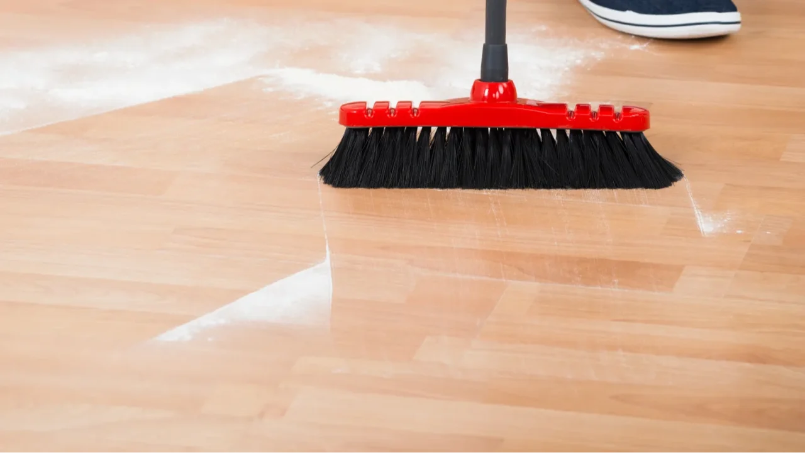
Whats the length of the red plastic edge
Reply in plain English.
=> Approximately 28 cm.
